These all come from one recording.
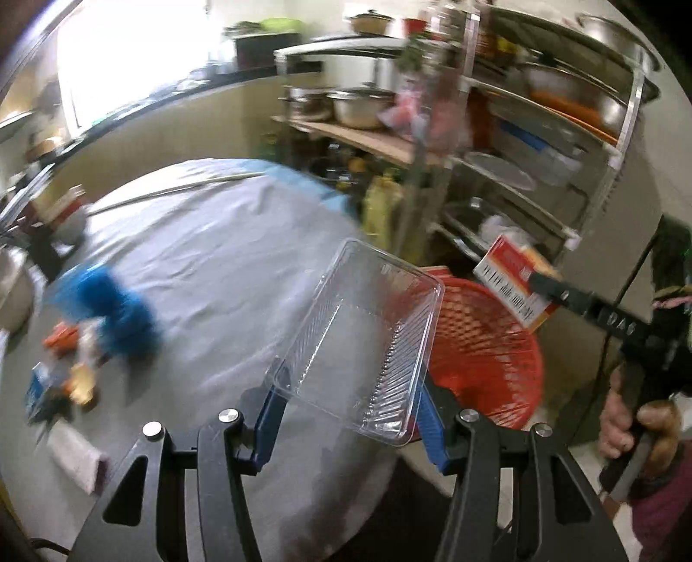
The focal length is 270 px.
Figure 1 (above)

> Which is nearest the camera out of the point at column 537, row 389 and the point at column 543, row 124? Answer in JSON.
{"value": "point at column 537, row 389"}
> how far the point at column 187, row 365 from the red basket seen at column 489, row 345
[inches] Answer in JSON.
{"value_in": 16.6}
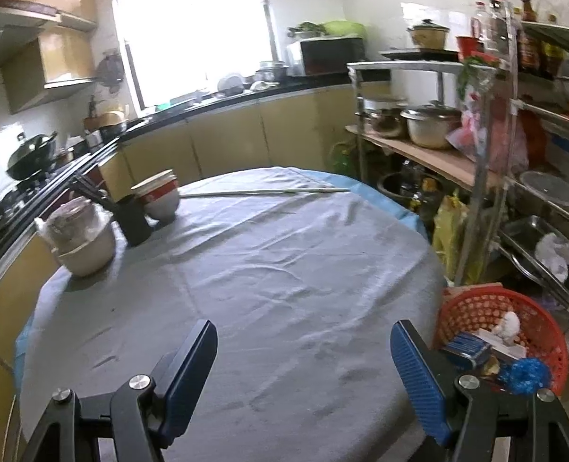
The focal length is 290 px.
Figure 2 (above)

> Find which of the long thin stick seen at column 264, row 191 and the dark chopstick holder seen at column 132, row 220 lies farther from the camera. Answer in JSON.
{"value": "long thin stick"}
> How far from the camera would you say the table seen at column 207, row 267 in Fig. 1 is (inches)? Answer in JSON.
{"value_in": 11.8}
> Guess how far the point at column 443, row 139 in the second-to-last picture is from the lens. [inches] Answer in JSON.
{"value_in": 18.6}
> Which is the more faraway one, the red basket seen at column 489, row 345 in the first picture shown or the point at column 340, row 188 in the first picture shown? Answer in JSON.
{"value": "point at column 340, row 188 in the first picture shown"}
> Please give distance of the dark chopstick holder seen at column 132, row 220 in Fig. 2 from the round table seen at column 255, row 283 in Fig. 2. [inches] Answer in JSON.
{"value_in": 14.7}
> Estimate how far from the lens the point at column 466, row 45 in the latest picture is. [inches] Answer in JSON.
{"value_in": 21.7}
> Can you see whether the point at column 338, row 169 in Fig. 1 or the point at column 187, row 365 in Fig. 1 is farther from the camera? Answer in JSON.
{"value": "point at column 338, row 169 in Fig. 1"}
